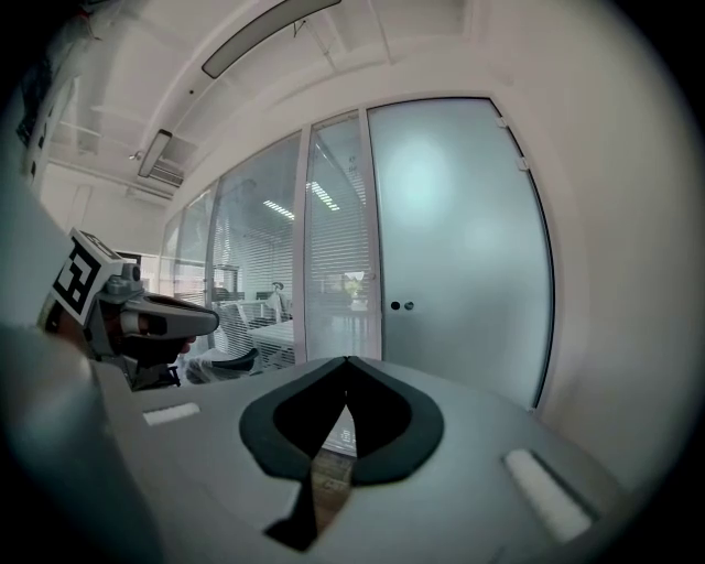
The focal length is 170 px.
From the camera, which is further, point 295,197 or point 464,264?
point 295,197

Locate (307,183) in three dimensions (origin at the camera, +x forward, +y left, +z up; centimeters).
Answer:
(92.0, 26.1, 58.3)

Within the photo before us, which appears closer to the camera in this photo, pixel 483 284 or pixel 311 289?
pixel 483 284

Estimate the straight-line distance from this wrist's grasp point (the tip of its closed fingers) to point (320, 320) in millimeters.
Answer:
785

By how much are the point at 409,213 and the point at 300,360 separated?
0.973m

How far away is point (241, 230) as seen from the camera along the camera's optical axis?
1110 mm

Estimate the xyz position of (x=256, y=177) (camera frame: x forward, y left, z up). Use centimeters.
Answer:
(110.5, 75.5, 80.5)

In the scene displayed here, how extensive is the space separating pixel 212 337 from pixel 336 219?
5.043ft

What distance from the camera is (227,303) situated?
114.1 cm

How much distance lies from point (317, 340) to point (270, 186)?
3.561 feet

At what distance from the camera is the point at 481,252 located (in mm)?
624

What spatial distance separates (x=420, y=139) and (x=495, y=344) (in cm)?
111.6

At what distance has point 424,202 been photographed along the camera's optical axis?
0.721 metres

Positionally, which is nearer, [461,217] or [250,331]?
[461,217]

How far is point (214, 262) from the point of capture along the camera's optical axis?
48.49 inches

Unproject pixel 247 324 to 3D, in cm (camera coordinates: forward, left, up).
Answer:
(105.4, 73.7, -32.8)

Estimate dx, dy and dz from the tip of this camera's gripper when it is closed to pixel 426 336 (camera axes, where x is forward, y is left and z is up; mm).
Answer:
(584, -351, -209)

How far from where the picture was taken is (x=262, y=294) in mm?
1001

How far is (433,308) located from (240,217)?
1.449 m

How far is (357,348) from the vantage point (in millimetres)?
779

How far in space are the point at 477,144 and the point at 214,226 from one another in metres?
2.083

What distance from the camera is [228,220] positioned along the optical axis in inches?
46.66

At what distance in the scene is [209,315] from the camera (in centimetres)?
15.7

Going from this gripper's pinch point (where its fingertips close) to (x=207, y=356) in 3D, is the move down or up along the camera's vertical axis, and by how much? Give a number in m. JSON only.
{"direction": "down", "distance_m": 0.216}

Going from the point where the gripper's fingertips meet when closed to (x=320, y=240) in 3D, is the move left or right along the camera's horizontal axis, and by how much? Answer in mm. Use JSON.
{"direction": "left", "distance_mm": 159}
